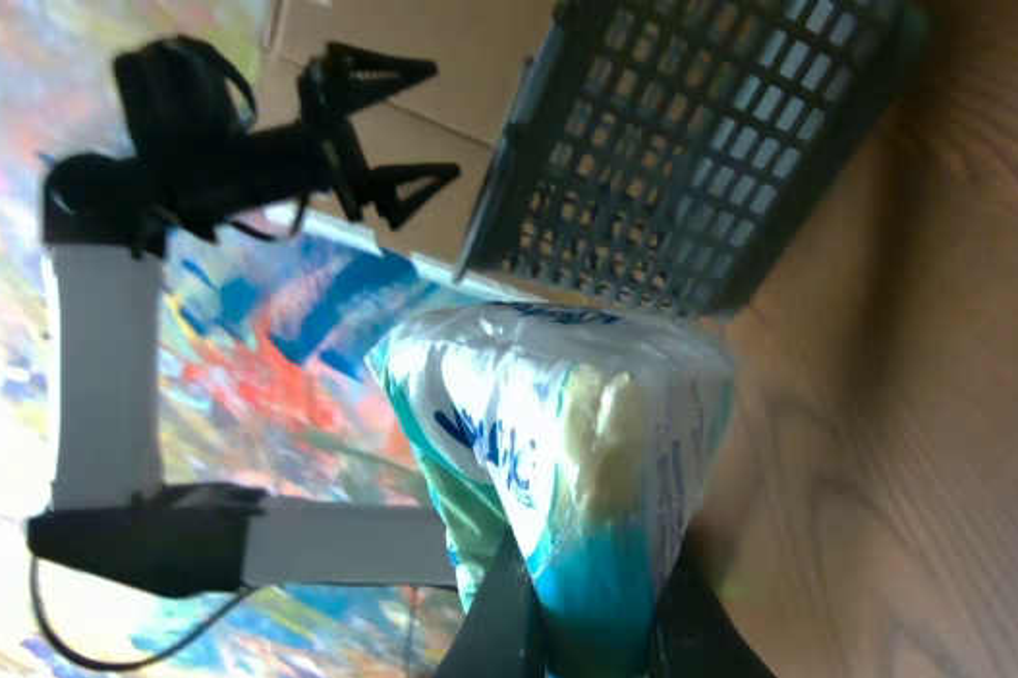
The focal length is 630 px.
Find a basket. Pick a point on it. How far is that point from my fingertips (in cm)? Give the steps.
Where the fingertips would meet: at (572, 575), depth ≈ 9.5 cm
Basket: at (698, 107), depth ≈ 49.5 cm
Forward = object depth − fingertip depth = 49.5 − 9.5 = 40.0 cm
Right of the fingertips ≈ 9.9 cm
Down from the fingertips ≈ -22.3 cm
Distance = √(forward² + right² + down²) = √(40.0² + 9.9² + (-22.3)²) = 46.9 cm
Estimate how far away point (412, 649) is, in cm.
153.4
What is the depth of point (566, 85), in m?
0.473
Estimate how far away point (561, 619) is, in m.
0.067
